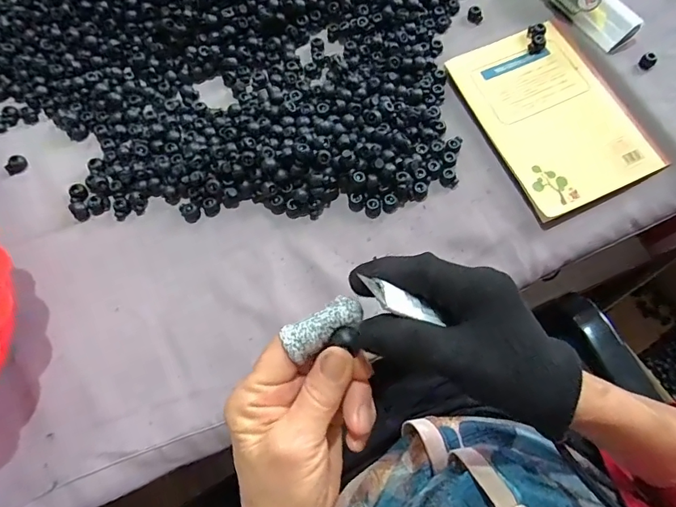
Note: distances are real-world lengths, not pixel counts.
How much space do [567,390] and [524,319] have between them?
0.04m

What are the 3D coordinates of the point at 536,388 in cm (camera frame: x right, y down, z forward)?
(10.3, 6.9, 22.8)

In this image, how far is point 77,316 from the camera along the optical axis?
0.43 metres

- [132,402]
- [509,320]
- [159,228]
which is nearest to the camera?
[509,320]

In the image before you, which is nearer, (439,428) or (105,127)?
(439,428)

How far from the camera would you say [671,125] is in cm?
41.3

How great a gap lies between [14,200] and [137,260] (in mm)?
148

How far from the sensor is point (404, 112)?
44.6 cm

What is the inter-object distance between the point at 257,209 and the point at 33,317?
8.62 inches

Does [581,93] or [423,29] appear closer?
[581,93]

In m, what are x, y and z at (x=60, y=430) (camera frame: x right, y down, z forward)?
(-0.223, 0.141, 0.398)

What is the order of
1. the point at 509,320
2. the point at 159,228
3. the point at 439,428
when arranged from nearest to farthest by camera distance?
the point at 509,320
the point at 439,428
the point at 159,228

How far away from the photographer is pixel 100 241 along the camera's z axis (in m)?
0.46

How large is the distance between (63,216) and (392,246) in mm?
327

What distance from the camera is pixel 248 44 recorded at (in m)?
0.49

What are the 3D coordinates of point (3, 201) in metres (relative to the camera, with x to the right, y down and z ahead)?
(-0.332, -0.055, 0.477)

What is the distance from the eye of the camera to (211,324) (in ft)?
1.37

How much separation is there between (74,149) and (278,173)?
0.759 ft

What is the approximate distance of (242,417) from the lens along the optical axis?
0.782 feet

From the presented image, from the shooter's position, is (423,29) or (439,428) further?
(423,29)

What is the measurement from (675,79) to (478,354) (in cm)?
41.3

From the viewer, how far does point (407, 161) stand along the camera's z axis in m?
0.43

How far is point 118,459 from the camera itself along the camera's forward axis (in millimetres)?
389
